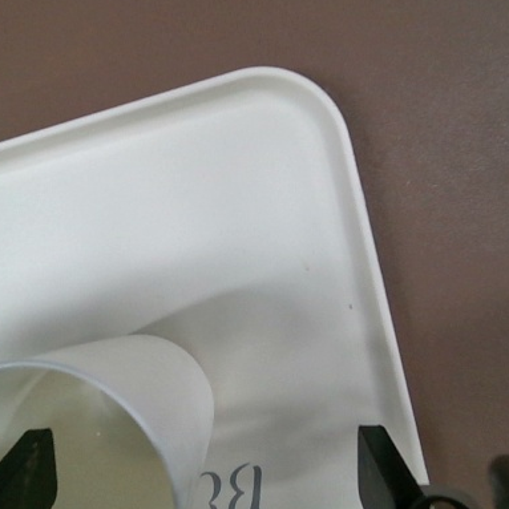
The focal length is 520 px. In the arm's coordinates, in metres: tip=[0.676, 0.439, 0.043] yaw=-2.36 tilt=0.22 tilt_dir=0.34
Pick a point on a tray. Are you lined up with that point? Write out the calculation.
Tray: at (210, 193)
Where the gripper would land: (206, 435)
Offset right in the image: about -0.007 m
Offset up in the image: about 0.081 m
Image right, in the arm's axes = (cos(yaw), sin(yaw)) = (cos(-2.36), sin(-2.36)) = (-0.710, -0.704)
Image up, in the arm's axes = (-sin(yaw), cos(yaw)) = (0.704, -0.710)
Move = offset right * image right + offset up * image up = -0.007 * (-0.710, -0.704) + 0.081 * (0.704, -0.710) = (0.062, -0.053) m
Goal = tip + move = (0.676, 0.439) + (0.062, -0.053) = (0.738, 0.386) m
Length of the move = sqrt(0.062^2 + (-0.053)^2) = 0.082 m
Lined up (within 0.02 m)? 0.082 >= 0.02, so no
